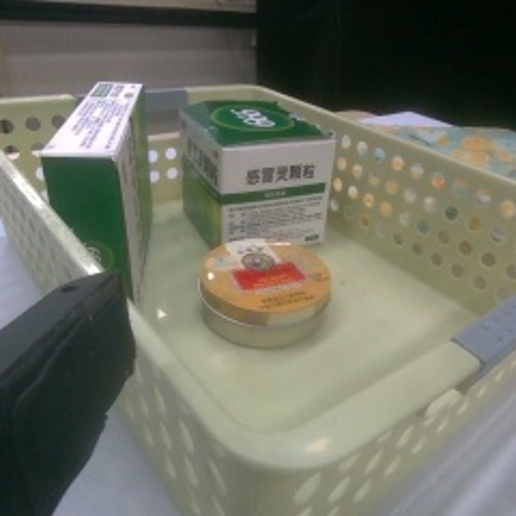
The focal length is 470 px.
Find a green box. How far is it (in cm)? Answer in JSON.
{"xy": [259, 155], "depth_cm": 27.1}
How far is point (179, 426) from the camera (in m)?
0.126
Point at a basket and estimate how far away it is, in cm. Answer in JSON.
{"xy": [211, 411], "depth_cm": 9.6}
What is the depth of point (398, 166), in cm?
29.4
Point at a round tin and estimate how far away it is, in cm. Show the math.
Position in the image: (265, 276)
Opposite edges: (201, 293), (330, 293)
Span in pixels = 330 − 201 = 129 px
True span ≈ 6.5 cm
Distance from the camera = focal length × true span / span in pixels = 470 × 6.5 / 129 = 23.7 cm
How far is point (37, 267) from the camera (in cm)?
23.0
